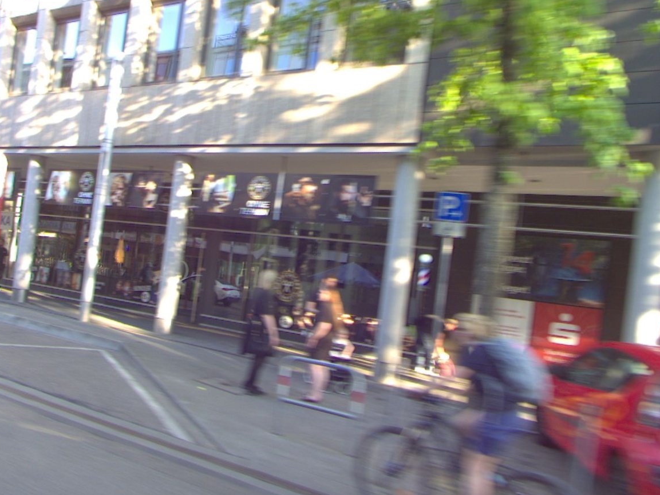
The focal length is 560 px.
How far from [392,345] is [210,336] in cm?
477

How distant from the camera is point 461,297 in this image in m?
12.5

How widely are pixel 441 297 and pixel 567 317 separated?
2453 millimetres

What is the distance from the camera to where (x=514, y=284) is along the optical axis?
12.0 m

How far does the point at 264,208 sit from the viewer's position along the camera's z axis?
37.3 ft

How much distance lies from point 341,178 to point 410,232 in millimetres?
1696

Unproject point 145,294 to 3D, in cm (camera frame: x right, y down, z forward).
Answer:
(-552, 137, 1638)

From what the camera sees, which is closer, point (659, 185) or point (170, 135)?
point (659, 185)

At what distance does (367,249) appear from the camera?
1692 centimetres

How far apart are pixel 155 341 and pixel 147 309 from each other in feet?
19.5

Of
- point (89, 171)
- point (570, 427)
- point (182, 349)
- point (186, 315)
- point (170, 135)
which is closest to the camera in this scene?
point (570, 427)

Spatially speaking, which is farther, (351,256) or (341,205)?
(351,256)

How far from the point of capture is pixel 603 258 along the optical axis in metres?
11.5

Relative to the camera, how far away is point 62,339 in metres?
9.99

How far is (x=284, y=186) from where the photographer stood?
1115 centimetres

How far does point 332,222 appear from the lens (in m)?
10.7

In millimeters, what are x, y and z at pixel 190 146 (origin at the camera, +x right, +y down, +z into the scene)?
(-2972, -2079, 11875)

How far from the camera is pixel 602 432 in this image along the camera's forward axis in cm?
546

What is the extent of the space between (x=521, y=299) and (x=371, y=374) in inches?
142

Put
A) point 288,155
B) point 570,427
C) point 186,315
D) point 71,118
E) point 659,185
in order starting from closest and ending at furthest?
1. point 570,427
2. point 659,185
3. point 288,155
4. point 71,118
5. point 186,315

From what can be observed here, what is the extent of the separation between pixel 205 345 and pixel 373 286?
7.31 m

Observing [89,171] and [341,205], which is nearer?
[341,205]

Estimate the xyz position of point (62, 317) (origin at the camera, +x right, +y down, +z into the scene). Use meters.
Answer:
(-6.24, 1.56, 12.50)
